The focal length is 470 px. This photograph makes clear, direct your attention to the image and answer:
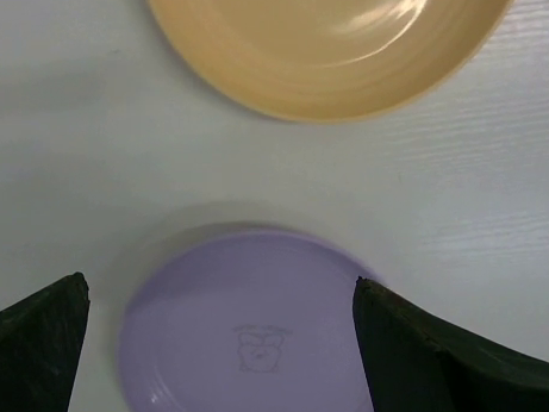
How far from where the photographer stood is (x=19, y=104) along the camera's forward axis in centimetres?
27.8

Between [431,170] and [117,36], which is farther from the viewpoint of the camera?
[431,170]

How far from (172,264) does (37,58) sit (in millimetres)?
147

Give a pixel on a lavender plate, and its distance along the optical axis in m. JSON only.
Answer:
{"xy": [254, 355], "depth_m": 0.327}

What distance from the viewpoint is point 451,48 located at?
10.25 inches

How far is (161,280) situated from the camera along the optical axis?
0.292 meters

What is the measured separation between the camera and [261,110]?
25.7cm

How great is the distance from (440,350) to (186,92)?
0.750 ft

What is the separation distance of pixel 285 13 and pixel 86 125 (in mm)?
135

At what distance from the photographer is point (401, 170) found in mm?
294

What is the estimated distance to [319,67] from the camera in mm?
272

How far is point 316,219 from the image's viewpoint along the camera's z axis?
302mm

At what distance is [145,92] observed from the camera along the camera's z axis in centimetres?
27.8

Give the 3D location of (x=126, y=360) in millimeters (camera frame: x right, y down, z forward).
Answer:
(-100, 105, 306)

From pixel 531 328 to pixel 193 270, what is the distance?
0.234m

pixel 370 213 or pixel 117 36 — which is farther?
pixel 370 213

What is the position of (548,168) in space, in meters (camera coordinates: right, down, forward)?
(0.166, -0.023, 0.294)
